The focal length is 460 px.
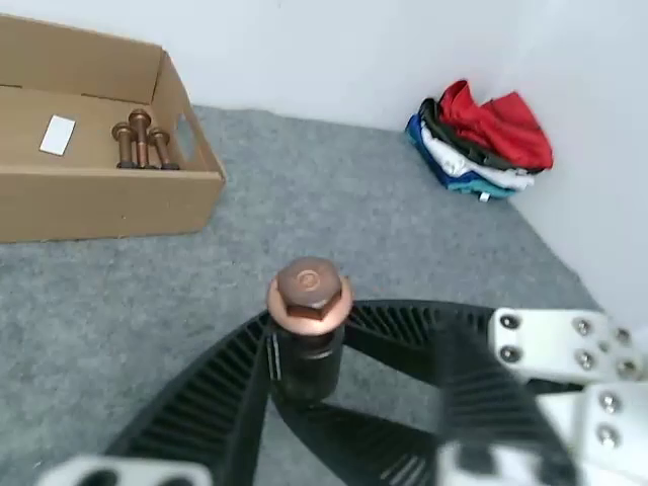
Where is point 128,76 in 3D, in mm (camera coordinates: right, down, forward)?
(-189, -162, 446)

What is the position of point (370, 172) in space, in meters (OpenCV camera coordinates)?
(0.063, -0.093, 0.601)

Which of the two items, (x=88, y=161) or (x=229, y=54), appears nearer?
(x=88, y=161)

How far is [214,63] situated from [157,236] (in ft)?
0.771

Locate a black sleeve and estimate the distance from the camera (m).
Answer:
(307, 365), 0.122 m

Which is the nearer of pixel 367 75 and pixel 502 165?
pixel 367 75

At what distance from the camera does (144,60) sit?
440 mm

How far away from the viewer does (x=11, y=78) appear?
399 millimetres

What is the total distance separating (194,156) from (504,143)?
1.569ft

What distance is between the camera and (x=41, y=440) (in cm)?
24.8

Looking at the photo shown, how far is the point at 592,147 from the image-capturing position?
0.643 m

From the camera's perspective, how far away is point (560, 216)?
684mm

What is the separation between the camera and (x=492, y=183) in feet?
2.241

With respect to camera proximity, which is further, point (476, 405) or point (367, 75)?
point (367, 75)

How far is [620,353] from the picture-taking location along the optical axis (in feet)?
0.426

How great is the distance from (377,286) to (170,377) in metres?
0.223

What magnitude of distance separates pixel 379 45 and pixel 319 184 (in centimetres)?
21.3

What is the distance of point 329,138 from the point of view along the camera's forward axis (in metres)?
0.614
